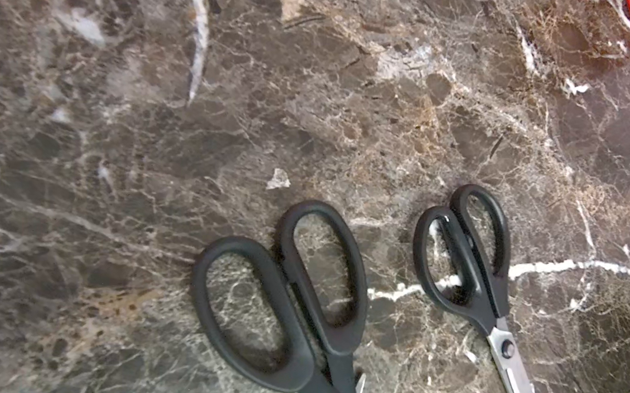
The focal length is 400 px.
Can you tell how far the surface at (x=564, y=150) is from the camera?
about 245 millimeters
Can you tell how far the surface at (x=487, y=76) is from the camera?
about 227 millimeters
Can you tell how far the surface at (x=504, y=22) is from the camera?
about 237 millimeters
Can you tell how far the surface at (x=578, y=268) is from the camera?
about 238 millimeters
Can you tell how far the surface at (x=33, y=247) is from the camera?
about 145 millimeters
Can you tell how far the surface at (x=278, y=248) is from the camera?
about 171 millimeters
